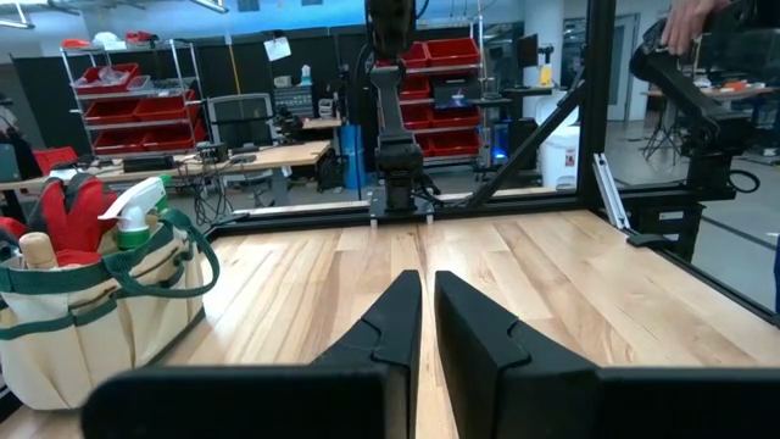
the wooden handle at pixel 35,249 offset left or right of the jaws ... Left 0.298 m.
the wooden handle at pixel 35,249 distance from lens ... 0.314 m.
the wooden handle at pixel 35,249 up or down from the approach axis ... Down.
